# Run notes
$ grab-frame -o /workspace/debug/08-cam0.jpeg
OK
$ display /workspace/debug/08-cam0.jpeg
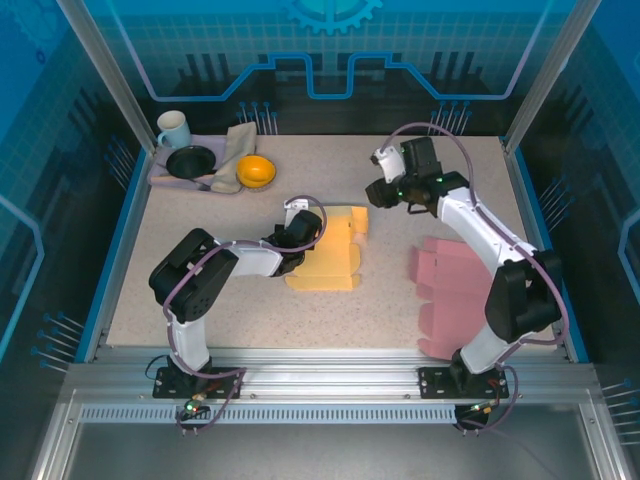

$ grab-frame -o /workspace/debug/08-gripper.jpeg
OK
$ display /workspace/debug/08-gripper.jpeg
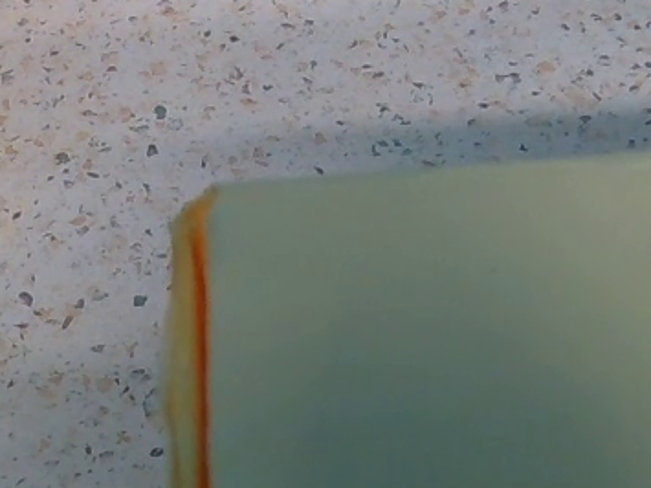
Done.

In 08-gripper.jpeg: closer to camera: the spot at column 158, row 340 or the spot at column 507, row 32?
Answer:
The spot at column 158, row 340
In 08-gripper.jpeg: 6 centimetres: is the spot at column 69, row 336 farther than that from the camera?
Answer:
Yes
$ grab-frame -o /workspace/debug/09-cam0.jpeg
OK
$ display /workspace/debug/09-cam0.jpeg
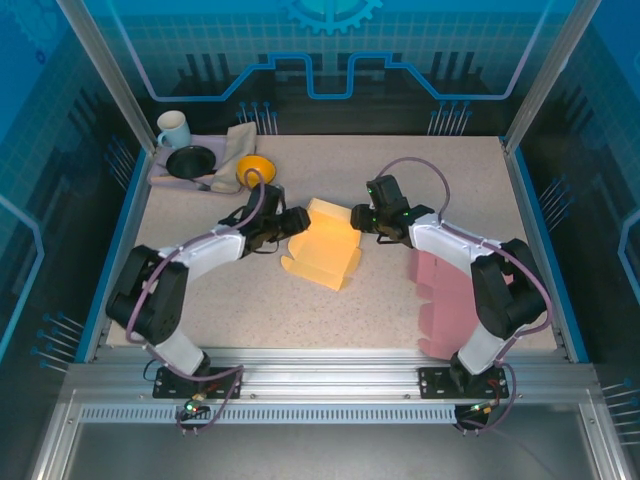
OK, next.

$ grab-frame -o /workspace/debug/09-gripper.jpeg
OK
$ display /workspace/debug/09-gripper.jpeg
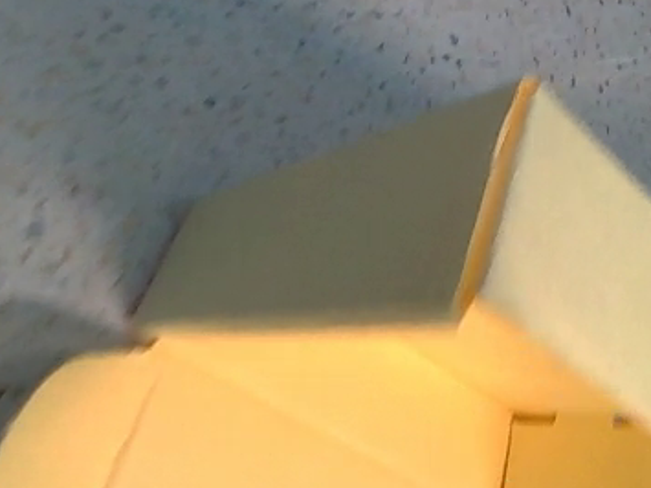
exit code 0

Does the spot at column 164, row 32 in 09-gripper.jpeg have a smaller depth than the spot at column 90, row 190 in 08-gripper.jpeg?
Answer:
No
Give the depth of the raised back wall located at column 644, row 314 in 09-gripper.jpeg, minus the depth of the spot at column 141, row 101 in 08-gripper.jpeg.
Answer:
-4.9 centimetres
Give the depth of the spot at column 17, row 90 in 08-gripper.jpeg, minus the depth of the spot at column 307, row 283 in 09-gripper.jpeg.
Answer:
4.9 centimetres
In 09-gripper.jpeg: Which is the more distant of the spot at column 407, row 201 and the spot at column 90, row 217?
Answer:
The spot at column 90, row 217
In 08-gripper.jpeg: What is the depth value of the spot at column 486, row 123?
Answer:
About 17.6 centimetres
